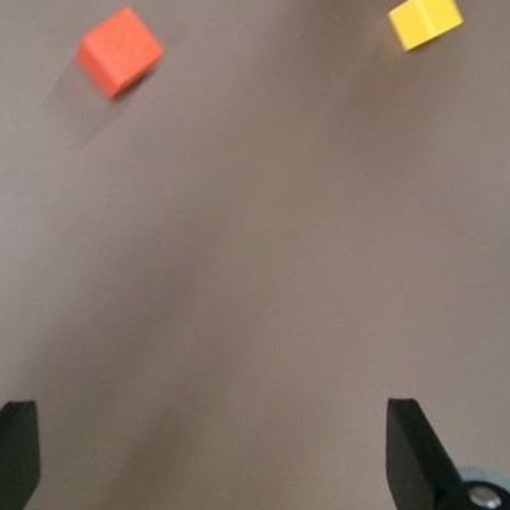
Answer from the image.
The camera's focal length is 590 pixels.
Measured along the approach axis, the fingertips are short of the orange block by 14 inches.
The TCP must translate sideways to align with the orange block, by 4 inches to the left.
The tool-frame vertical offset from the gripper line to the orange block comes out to 6 inches up.
